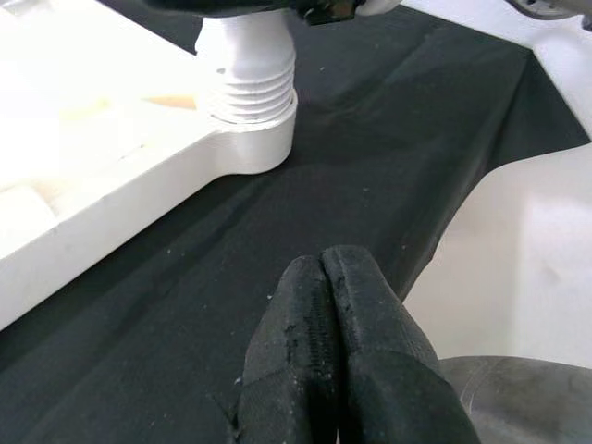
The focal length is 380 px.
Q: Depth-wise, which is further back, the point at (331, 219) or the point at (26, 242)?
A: point at (331, 219)
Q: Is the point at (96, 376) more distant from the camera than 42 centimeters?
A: No.
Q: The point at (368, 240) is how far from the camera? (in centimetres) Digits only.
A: 25.4
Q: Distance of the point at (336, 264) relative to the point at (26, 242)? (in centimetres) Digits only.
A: 16.9
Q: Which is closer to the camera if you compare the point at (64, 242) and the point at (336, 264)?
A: point at (336, 264)
